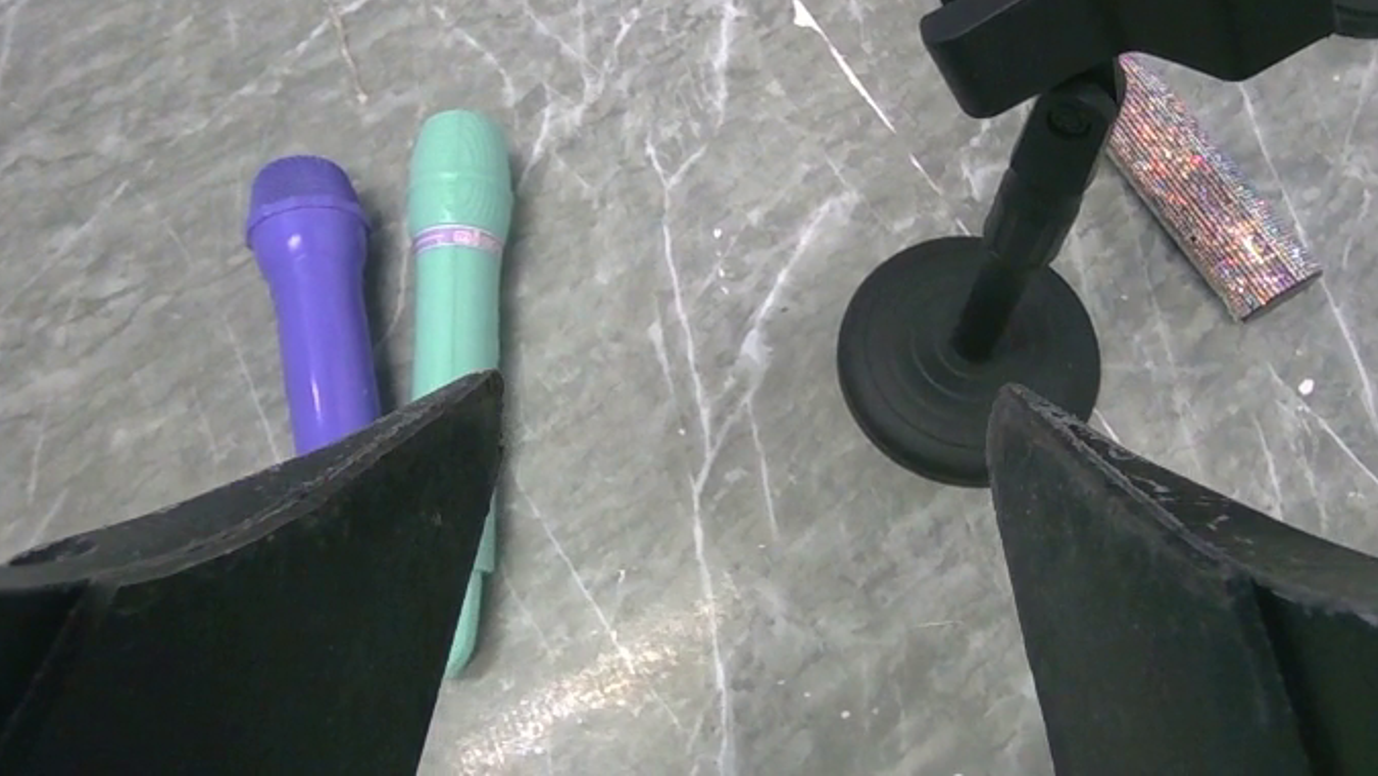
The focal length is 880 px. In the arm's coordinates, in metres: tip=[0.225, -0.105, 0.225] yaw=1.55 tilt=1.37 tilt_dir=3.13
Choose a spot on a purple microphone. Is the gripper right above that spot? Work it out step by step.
Purple microphone: pixel (303, 219)
Spot straight below the gripper: (778, 594)
Offset right in the image ~ -0.200 m
Offset up in the image ~ 0.142 m
Image right, in the arm's axes = (cos(yaw), sin(yaw)) = (cos(1.55), sin(1.55)) = (0.021, 1.000)
Image up, in the arm's axes = (-sin(yaw), cos(yaw)) = (-1.000, 0.021)
Move = offset right * image right + offset up * image up = -0.200 * (0.021, 1.000) + 0.142 * (-1.000, 0.021) = (-0.146, -0.197) m
Target = tip + move = (0.225, -0.105) + (-0.146, -0.197) = (0.079, -0.302) m
Length of the move = sqrt((-0.146)**2 + (-0.197)**2) = 0.245 m
Lined up (within 0.02 m)? 0.245 >= 0.02, so no
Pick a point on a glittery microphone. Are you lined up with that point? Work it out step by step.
Glittery microphone: pixel (1254, 260)
Spot straight below the gripper: (778, 594)
Offset right in the image ~ 0.194 m
Offset up in the image ~ 0.125 m
Image right, in the arm's axes = (cos(yaw), sin(yaw)) = (cos(1.55), sin(1.55)) = (0.021, 1.000)
Image up, in the arm's axes = (-sin(yaw), cos(yaw)) = (-1.000, 0.021)
Move = offset right * image right + offset up * image up = 0.194 * (0.021, 1.000) + 0.125 * (-1.000, 0.021) = (-0.121, 0.197) m
Target = tip + move = (0.225, -0.105) + (-0.121, 0.197) = (0.104, 0.092) m
Length of the move = sqrt((-0.121)**2 + 0.197**2) = 0.231 m
Lined up (within 0.02 m)? 0.231 >= 0.02, so no
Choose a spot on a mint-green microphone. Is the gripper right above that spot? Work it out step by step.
Mint-green microphone: pixel (460, 164)
Spot straight below the gripper: (778, 594)
Offset right in the image ~ -0.138 m
Offset up in the image ~ 0.169 m
Image right, in the arm's axes = (cos(yaw), sin(yaw)) = (cos(1.55), sin(1.55)) = (0.021, 1.000)
Image up, in the arm's axes = (-sin(yaw), cos(yaw)) = (-1.000, 0.021)
Move = offset right * image right + offset up * image up = -0.138 * (0.021, 1.000) + 0.169 * (-1.000, 0.021) = (-0.172, -0.134) m
Target = tip + move = (0.225, -0.105) + (-0.172, -0.134) = (0.053, -0.239) m
Length of the move = sqrt((-0.172)**2 + (-0.134)**2) = 0.218 m
Lined up (within 0.02 m)? 0.218 >= 0.02, so no
